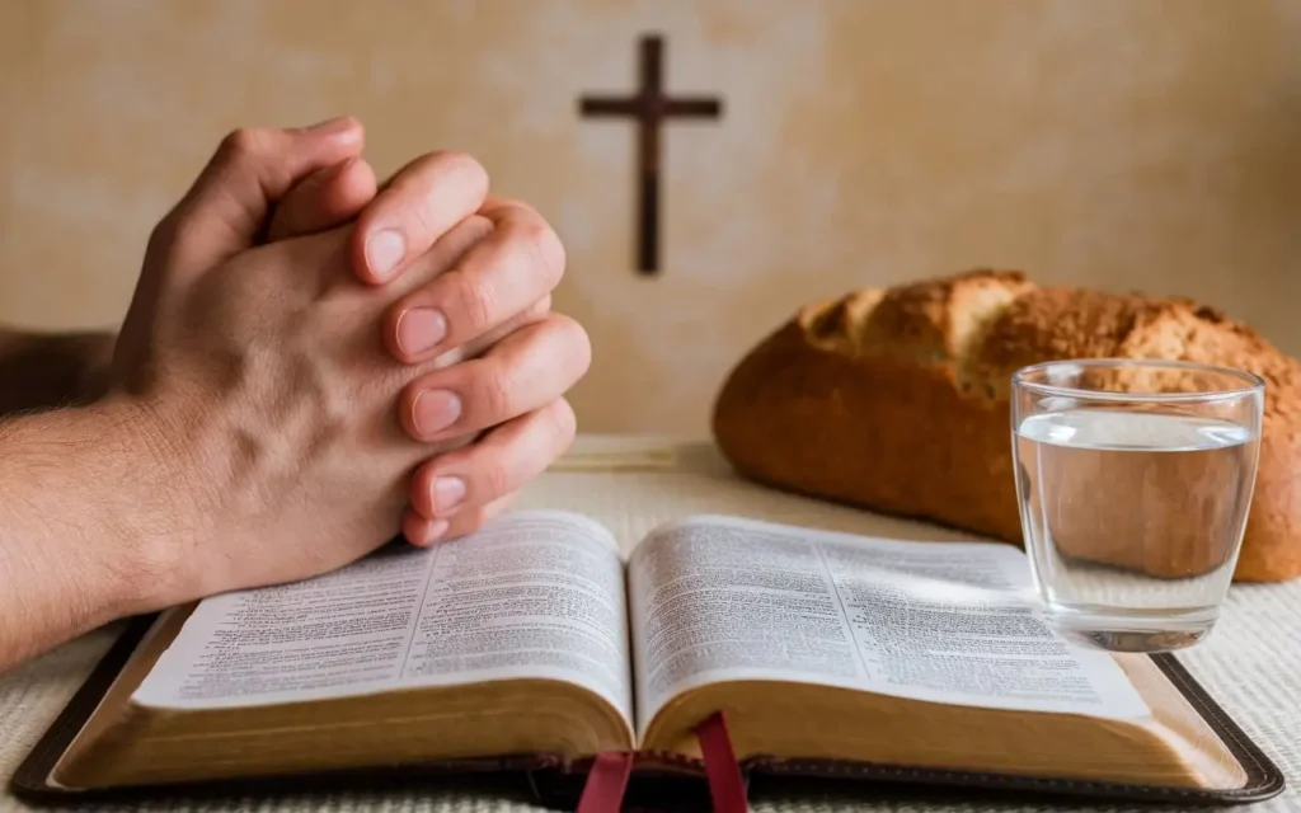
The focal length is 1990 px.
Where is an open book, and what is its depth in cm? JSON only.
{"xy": [640, 665], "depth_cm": 50.7}
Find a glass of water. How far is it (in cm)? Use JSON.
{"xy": [1135, 494], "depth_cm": 54.3}
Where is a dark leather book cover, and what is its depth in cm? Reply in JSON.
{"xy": [648, 771], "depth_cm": 47.3}
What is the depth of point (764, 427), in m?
0.792
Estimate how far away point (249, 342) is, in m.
0.564
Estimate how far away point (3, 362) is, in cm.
68.1
